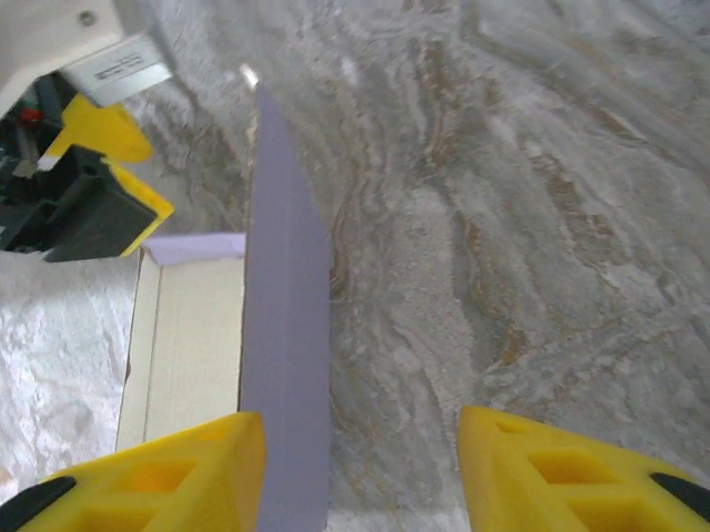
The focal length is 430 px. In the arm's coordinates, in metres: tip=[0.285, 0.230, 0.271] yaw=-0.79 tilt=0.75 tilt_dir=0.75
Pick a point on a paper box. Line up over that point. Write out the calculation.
Paper box: pixel (230, 335)
Where the gripper would land: (351, 410)
Gap right in the picture ≈ -0.096 m
Gap up in the picture ≈ 0.059 m
Picture right, in the arm's axes = (cos(yaw), sin(yaw)) = (cos(-0.79), sin(-0.79)) = (0.704, -0.710)
Picture up, in the arm's axes = (-sin(yaw), cos(yaw)) = (0.710, 0.704)
Move = gap right × picture right + gap up × picture up = -0.096 × (0.704, -0.710) + 0.059 × (0.710, 0.704) = (-0.026, 0.110) m
Target = tip + move = (0.285, 0.230) + (-0.026, 0.110) = (0.259, 0.340) m
Distance to move = √((-0.026)² + 0.110²) = 0.113 m
Lined up to begin with (within 0.02 m)? 0.113 ≥ 0.02, so no
